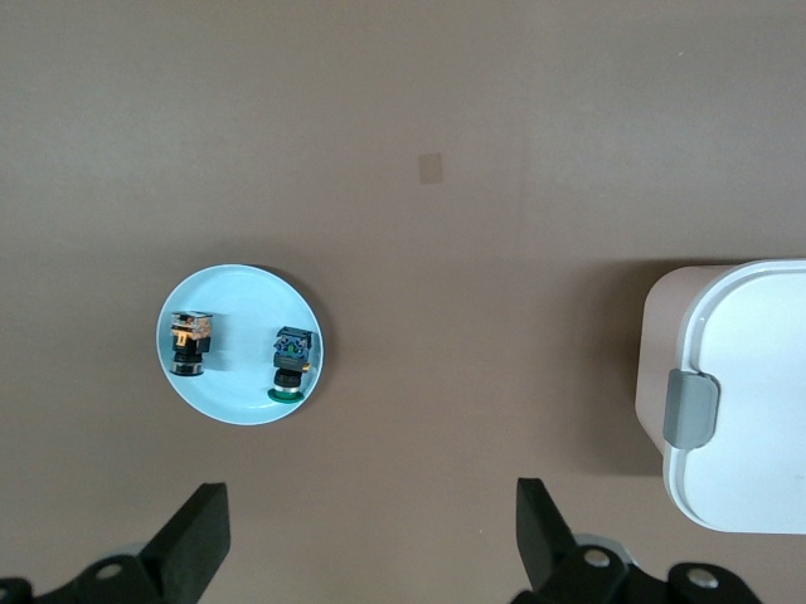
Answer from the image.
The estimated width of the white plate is 7.1 inches.
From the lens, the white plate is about 20.9 inches away.
